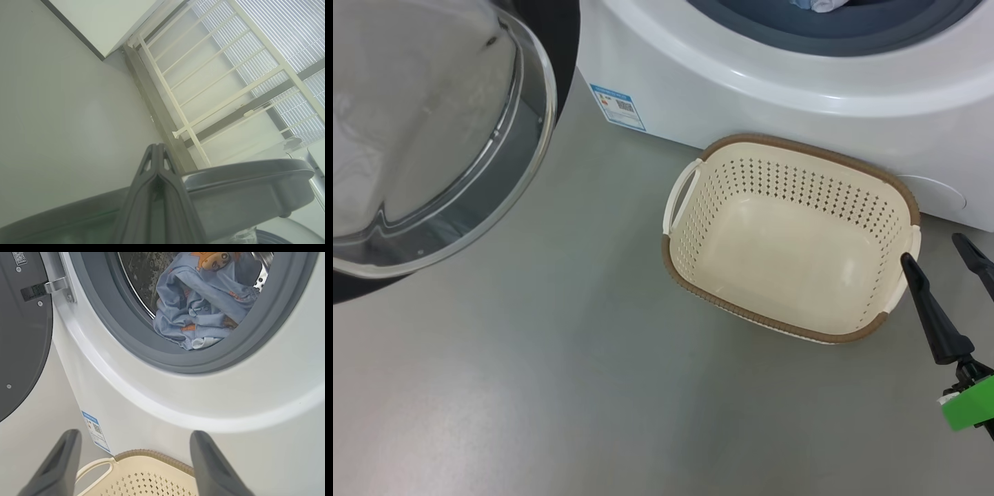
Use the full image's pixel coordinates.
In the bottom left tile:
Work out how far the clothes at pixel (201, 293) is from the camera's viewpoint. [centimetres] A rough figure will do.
Around 39 centimetres
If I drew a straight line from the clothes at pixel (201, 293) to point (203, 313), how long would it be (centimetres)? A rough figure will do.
Around 3 centimetres
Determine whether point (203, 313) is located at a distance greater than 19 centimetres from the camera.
Yes
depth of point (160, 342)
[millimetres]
Around 444 millimetres
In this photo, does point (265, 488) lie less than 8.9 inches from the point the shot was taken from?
No
